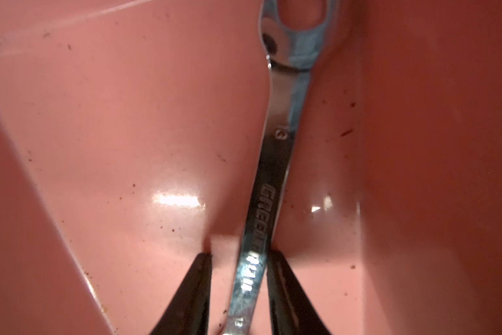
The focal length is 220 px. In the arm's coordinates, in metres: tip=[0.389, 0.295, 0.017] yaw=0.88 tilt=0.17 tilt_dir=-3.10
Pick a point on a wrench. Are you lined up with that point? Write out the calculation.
Wrench: at (292, 47)
Where the gripper would land: (237, 263)
Error right in the picture ~ 0.017 m
Error up in the picture ~ 0.083 m
Picture right, in the arm's axes = (cos(yaw), sin(yaw)) = (cos(0.88), sin(0.88)) = (0.637, 0.771)
Picture up, in the arm's axes = (-sin(yaw), cos(yaw)) = (-0.771, 0.637)
Move = error right * picture right + error up * picture up = 0.017 * (0.637, 0.771) + 0.083 * (-0.771, 0.637) = (-0.053, 0.066) m
Target = tip + move = (0.389, 0.295) + (-0.053, 0.066) = (0.336, 0.361) m
Length of the move = sqrt((-0.053)**2 + 0.066**2) = 0.085 m
Lined up (within 0.02 m)? 0.085 >= 0.02, so no
